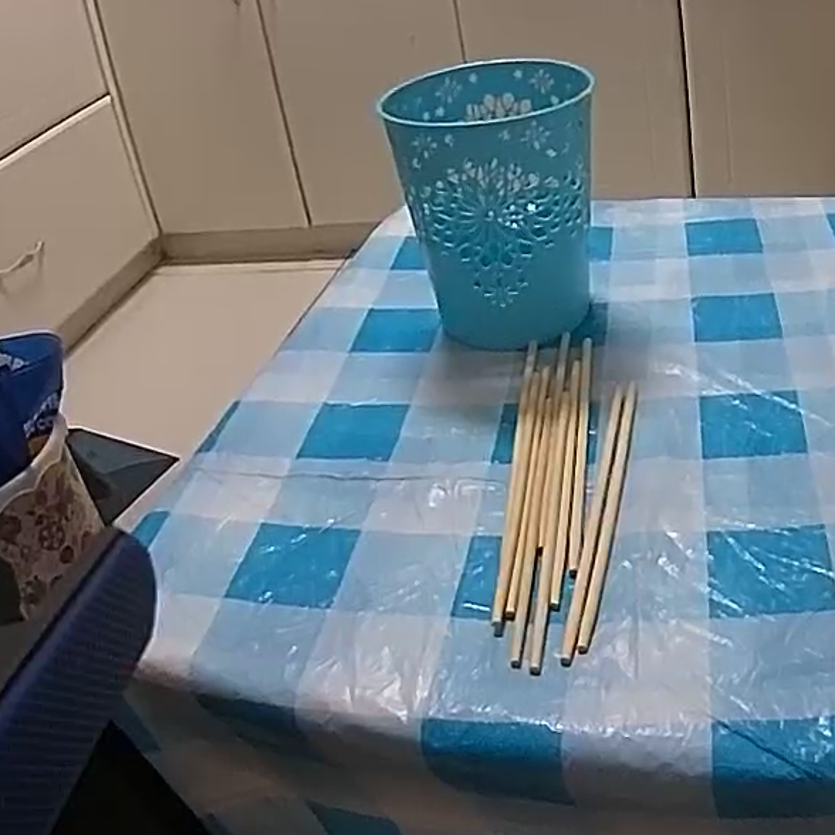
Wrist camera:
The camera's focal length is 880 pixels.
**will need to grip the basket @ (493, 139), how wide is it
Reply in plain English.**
The breadth of the basket @ (493, 139) is about 11 cm.

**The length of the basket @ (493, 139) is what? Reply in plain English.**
A ruler laid along the basket @ (493, 139) would read about 20 cm.

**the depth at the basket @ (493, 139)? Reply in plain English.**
The camera is separated from the basket @ (493, 139) by 48 cm.

